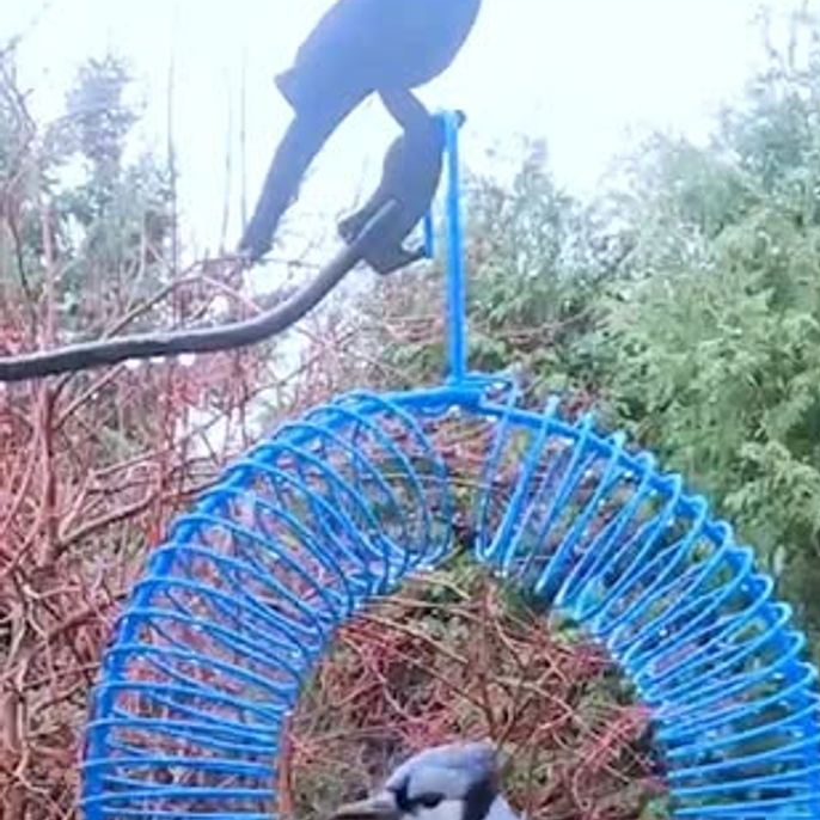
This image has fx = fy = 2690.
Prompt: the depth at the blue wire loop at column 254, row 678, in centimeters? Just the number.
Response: 87.8

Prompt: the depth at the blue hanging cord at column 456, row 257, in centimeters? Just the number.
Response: 87.9

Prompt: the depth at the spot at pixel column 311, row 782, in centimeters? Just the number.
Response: 121.0

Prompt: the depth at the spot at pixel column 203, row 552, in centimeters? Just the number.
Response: 85.3

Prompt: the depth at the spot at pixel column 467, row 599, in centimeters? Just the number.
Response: 122.6

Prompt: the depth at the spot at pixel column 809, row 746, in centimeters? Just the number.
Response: 93.2

